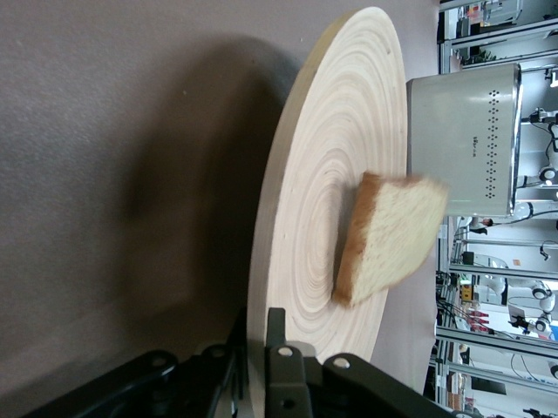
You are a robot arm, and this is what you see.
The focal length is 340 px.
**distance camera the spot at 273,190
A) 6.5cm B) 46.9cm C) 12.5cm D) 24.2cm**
C)

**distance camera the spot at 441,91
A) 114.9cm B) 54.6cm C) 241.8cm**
B)

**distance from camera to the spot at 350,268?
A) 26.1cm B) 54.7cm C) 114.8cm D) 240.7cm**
A)

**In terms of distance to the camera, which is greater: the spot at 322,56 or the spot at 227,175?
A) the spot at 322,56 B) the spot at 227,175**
B)

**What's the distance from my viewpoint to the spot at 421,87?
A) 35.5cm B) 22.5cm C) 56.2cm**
C)

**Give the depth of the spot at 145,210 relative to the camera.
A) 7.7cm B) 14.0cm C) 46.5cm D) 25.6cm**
B)

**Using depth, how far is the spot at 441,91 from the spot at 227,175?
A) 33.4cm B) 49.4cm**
B)

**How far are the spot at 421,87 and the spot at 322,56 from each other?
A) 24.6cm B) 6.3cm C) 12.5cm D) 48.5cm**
D)

